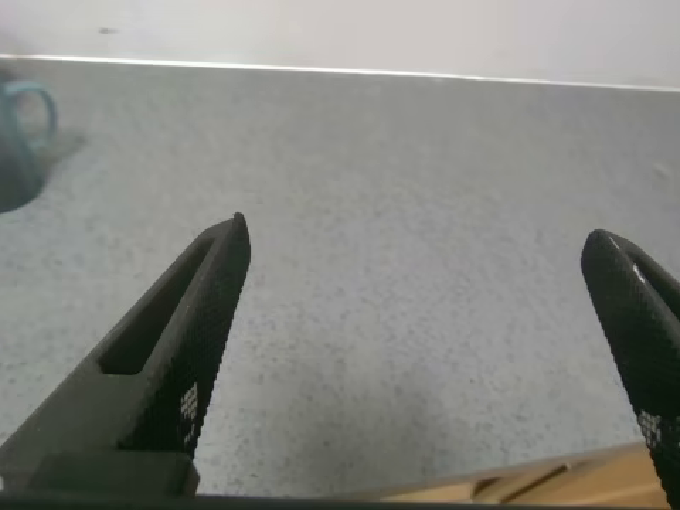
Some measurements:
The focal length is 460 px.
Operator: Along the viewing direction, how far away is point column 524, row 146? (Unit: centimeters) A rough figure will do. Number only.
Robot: 61
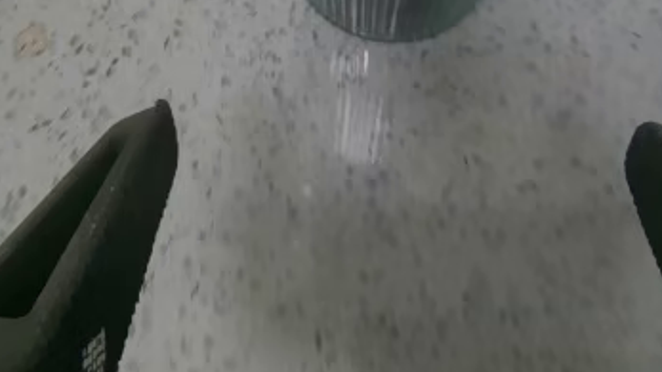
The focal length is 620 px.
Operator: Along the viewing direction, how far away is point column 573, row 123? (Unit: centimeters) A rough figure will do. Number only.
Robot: 21
